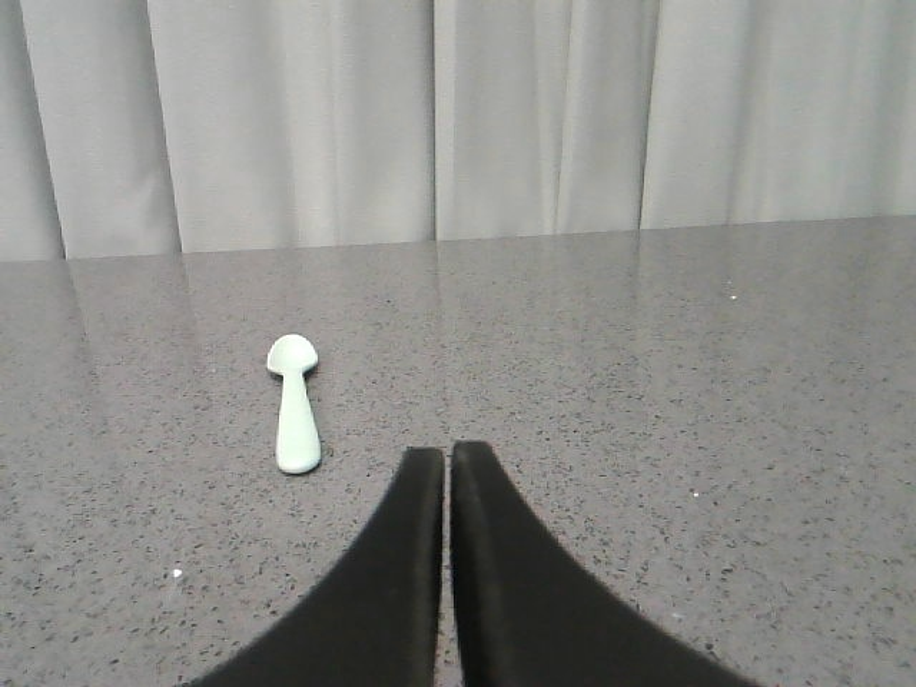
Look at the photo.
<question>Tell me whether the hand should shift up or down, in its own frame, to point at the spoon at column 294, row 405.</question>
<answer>To aim directly at the spoon at column 294, row 405, the end effector must shift, in its own frame, down.</answer>
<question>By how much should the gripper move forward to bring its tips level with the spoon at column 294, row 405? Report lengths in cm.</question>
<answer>The along-axis distance from the fingertips to the spoon at column 294, row 405 works out to 25.1 cm.</answer>
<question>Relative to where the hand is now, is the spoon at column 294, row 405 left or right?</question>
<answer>The side of the gripper that the spoon at column 294, row 405 is on is the left.</answer>
